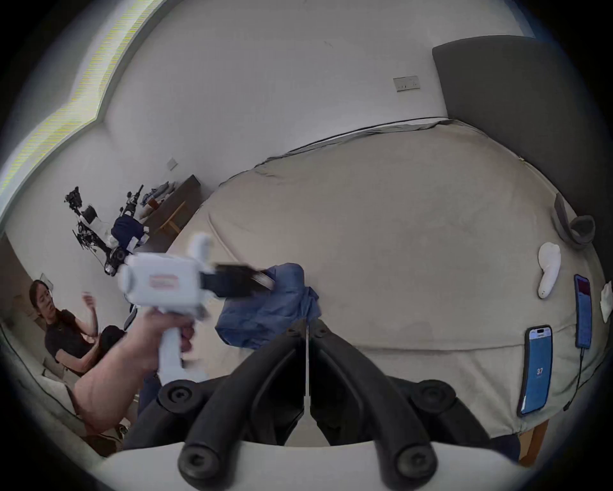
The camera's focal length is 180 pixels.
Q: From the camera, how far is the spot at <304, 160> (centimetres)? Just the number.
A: 97.9
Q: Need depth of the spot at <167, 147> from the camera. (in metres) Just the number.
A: 1.324
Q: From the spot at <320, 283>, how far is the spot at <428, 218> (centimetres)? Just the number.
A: 29.6
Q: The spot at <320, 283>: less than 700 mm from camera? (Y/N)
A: Y.
